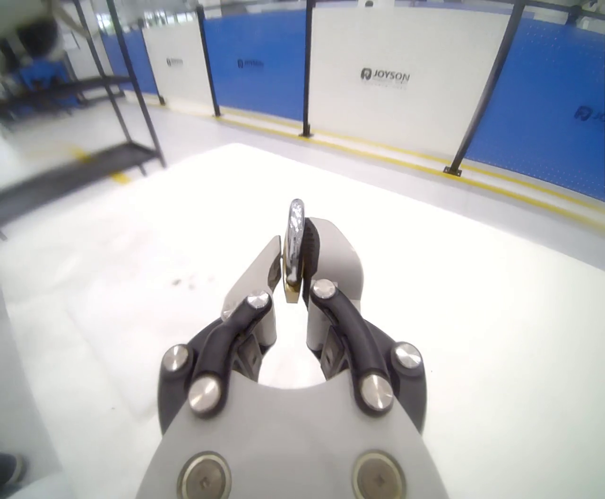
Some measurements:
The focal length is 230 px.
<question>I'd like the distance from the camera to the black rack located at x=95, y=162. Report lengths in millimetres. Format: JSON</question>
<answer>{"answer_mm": 1059}</answer>
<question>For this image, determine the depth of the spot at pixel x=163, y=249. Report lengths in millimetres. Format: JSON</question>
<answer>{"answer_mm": 351}</answer>
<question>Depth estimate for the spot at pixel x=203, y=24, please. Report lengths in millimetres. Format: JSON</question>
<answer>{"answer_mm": 2473}</answer>
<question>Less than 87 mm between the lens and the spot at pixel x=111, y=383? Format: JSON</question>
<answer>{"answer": false}</answer>
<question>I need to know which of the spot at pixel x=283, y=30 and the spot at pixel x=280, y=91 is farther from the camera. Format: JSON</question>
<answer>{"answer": "spot at pixel x=280, y=91"}</answer>
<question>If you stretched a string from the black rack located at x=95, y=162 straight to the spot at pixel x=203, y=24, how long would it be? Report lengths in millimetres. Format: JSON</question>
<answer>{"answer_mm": 2562}</answer>
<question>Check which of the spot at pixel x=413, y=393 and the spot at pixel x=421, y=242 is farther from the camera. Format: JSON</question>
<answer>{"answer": "spot at pixel x=421, y=242"}</answer>
